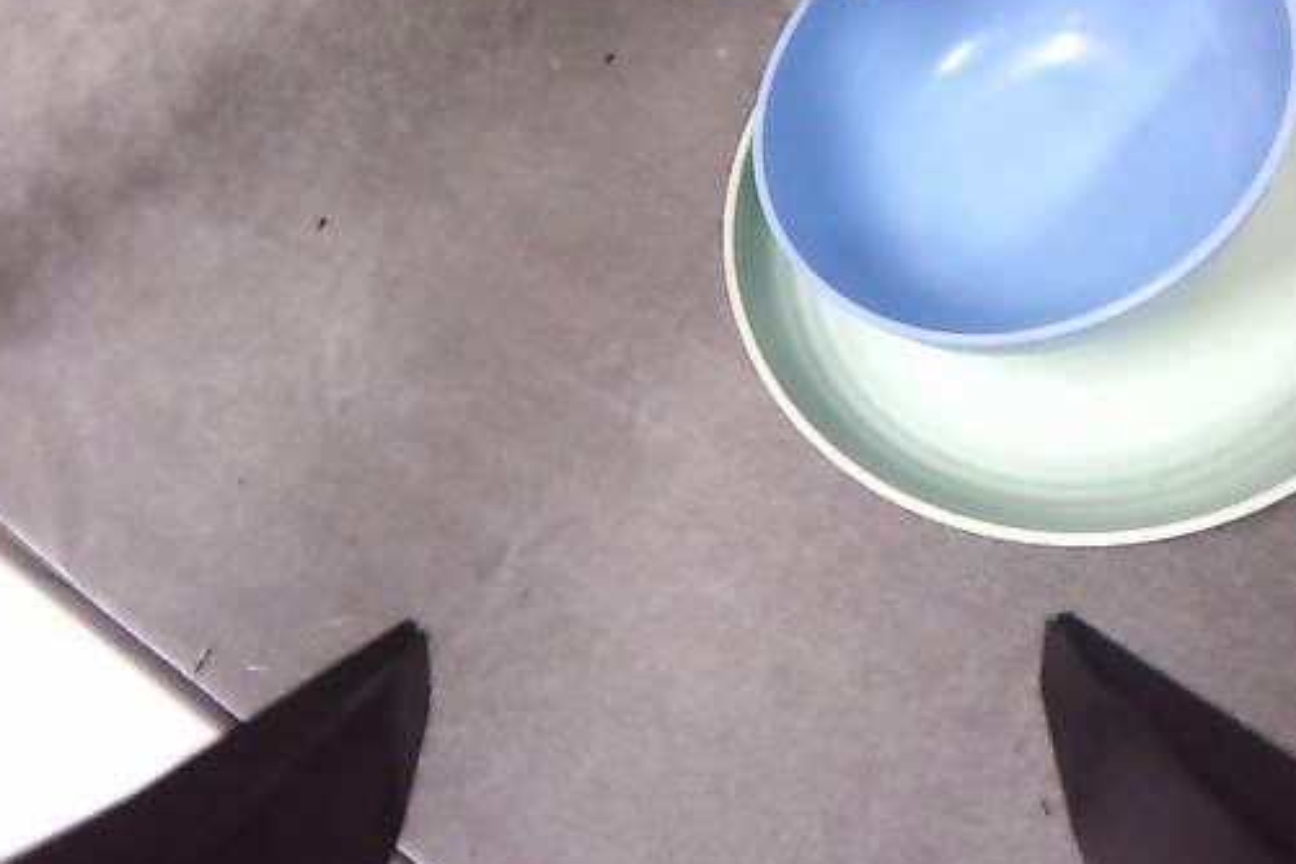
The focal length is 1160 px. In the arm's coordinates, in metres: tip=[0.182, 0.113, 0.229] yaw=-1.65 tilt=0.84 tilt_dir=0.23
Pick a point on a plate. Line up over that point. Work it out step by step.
Plate: pixel (1180, 446)
Where the gripper would land: (988, 802)
Gap right in the image ~ 0.059 m
Gap up in the image ~ 0.089 m
Image right, in the arm's axes = (cos(yaw), sin(yaw)) = (cos(-1.65), sin(-1.65)) = (-0.079, -0.997)
Image up, in the arm's axes = (-sin(yaw), cos(yaw)) = (0.997, -0.079)
Move = gap right * image right + gap up * image up = 0.059 * (-0.079, -0.997) + 0.089 * (0.997, -0.079) = (0.084, -0.066) m
Target = tip + move = (0.182, 0.113) + (0.084, -0.066) = (0.266, 0.047) m
Length of the move = sqrt(0.084**2 + (-0.066)**2) = 0.107 m
Lined up to begin with (within 0.02 m)? 0.107 >= 0.02, so no
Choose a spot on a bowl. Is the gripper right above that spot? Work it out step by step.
Bowl: pixel (1025, 97)
Where the gripper would land: (988, 802)
Gap right in the image ~ 0.031 m
Gap up in the image ~ 0.196 m
Image right, in the arm's axes = (cos(yaw), sin(yaw)) = (cos(-1.65), sin(-1.65)) = (-0.079, -0.997)
Image up, in the arm's axes = (-sin(yaw), cos(yaw)) = (0.997, -0.079)
Move = gap right * image right + gap up * image up = 0.031 * (-0.079, -0.997) + 0.196 * (0.997, -0.079) = (0.193, -0.046) m
Target = tip + move = (0.182, 0.113) + (0.193, -0.046) = (0.375, 0.067) m
Length of the move = sqrt(0.193**2 + (-0.046)**2) = 0.198 m
Lined up (within 0.02 m)? 0.198 >= 0.02, so no
